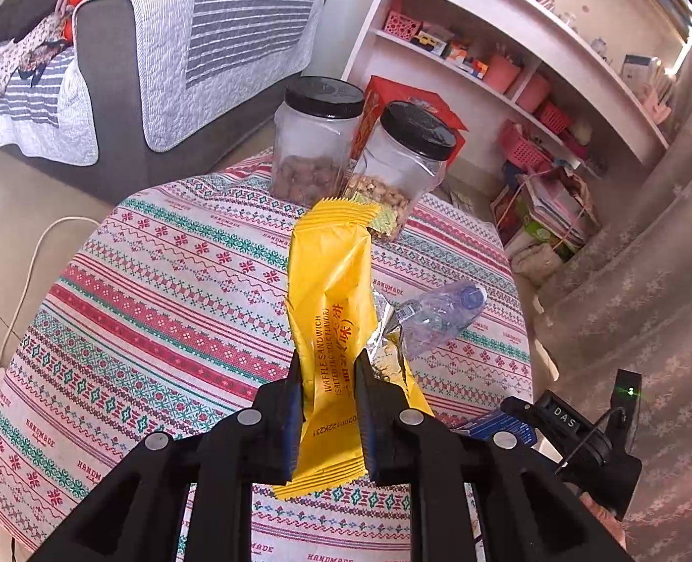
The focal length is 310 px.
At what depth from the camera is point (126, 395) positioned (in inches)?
7.78

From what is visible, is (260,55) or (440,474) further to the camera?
(260,55)

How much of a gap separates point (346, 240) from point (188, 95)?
522 millimetres

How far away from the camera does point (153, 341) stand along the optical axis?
9.20 inches

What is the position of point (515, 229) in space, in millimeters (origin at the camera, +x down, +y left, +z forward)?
(-182, -597, 941)

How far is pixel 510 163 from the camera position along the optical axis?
1.024m

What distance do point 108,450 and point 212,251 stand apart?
23.0 centimetres

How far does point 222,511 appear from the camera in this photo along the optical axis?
4.3 centimetres

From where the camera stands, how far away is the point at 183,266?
285mm

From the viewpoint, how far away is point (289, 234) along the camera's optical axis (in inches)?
14.30

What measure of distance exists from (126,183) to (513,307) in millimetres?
729

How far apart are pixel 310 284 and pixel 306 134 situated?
259 mm

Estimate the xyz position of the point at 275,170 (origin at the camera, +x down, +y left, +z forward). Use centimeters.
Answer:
(-13.9, 8.7, 35.6)

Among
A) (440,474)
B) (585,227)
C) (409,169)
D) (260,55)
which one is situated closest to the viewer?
(440,474)

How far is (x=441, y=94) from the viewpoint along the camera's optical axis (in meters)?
0.943

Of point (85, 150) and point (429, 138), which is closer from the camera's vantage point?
point (429, 138)

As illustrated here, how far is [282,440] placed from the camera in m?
0.070
